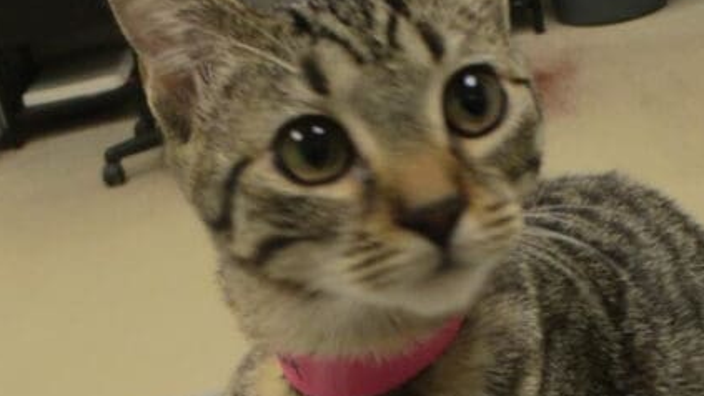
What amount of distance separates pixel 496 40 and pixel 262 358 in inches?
10.2

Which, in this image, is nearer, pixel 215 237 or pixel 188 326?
pixel 215 237

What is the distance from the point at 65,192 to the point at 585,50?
1390mm

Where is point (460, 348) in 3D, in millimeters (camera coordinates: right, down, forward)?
(67, 94, 803)

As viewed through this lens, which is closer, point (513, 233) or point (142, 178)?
point (513, 233)

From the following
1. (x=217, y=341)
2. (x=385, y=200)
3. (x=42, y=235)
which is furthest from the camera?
(x=42, y=235)

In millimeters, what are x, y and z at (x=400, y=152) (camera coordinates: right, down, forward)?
(27, -25, 712)

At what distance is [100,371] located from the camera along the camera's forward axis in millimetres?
2420

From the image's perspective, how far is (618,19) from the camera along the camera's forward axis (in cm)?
353

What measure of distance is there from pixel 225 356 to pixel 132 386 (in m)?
0.18

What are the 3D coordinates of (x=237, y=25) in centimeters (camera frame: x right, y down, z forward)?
(-7, -10, 77)

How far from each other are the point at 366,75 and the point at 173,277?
2.00 metres

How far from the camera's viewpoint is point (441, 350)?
2.60ft

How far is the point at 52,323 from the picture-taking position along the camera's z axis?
2629mm

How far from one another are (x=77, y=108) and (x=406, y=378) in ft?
9.98

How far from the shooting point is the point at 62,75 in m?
3.72

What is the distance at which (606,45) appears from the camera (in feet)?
11.1

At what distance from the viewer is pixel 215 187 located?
759mm

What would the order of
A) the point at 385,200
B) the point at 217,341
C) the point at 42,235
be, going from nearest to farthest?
the point at 385,200, the point at 217,341, the point at 42,235

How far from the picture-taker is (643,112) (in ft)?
9.58

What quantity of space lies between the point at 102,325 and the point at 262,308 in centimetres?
185

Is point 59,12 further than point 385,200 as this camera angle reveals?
Yes

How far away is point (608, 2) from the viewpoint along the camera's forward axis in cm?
352
